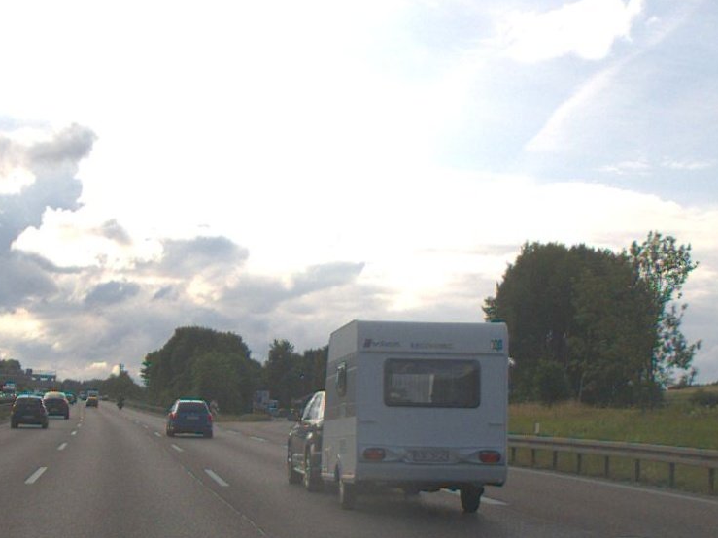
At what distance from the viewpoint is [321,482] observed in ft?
83.1

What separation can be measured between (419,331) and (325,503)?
14.4ft

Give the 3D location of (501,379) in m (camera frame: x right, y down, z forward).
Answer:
(1.77, 1.32, 19.97)

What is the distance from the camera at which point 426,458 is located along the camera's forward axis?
19.5m

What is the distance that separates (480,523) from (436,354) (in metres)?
2.11

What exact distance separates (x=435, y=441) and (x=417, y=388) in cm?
67

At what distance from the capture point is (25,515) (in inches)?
774

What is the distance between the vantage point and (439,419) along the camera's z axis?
19676mm

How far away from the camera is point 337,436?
75.2 ft

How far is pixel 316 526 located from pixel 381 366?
7.02 feet

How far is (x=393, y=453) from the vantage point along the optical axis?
1928cm

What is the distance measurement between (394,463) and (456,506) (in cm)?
412

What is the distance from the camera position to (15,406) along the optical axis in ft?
229

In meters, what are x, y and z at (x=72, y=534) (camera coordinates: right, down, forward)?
(-3.18, 2.82, 17.17)

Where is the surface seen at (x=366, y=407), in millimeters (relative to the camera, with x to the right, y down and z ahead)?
(97, 1716, 20463)

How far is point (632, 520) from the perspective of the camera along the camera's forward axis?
20998 mm

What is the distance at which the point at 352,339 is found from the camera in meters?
21.8
